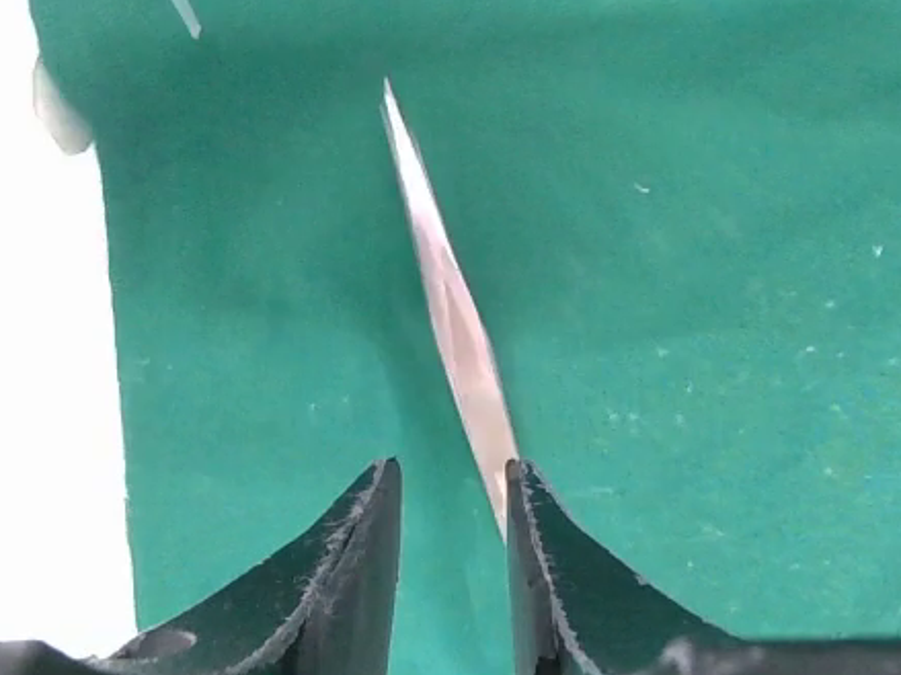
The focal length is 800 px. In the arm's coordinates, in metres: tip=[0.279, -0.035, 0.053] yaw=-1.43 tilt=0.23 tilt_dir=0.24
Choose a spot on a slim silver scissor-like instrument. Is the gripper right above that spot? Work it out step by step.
Slim silver scissor-like instrument: pixel (456, 323)
Where the gripper would land: (465, 342)
Error right in the picture ≈ -0.002 m
Error up in the picture ≈ 0.005 m
Picture right, in the arm's axes = (cos(yaw), sin(yaw)) = (cos(-1.43), sin(-1.43)) = (0.140, -0.990)
Picture up, in the arm's axes = (-sin(yaw), cos(yaw)) = (0.990, 0.140)
Move = error right · picture right + error up · picture up = -0.002 · (0.140, -0.990) + 0.005 · (0.990, 0.140) = (0.005, 0.003) m
Target = tip + move = (0.279, -0.035) + (0.005, 0.003) = (0.284, -0.032) m
Length of the move = √(0.005² + 0.003²) = 0.006 m
Lined up (within 0.02 m)? 0.006 < 0.02, so yes
